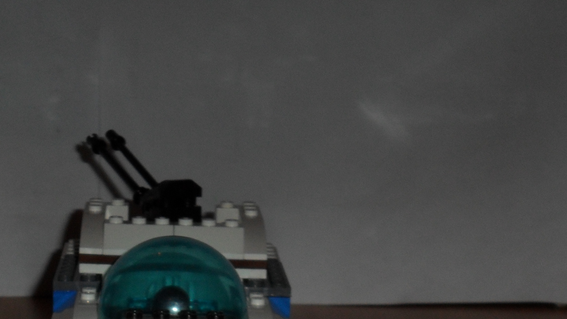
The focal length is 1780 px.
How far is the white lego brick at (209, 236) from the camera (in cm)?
61.0
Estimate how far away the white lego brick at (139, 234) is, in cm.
61.1
